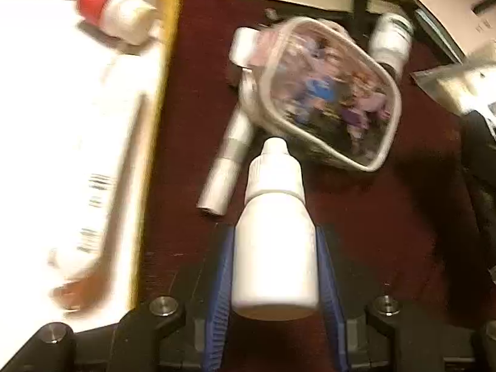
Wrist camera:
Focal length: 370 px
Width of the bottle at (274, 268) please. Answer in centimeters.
The width of the bottle at (274, 268) is 2.5 cm.
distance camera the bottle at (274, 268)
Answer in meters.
From the lens, the bottle at (274, 268) is about 0.103 m away.
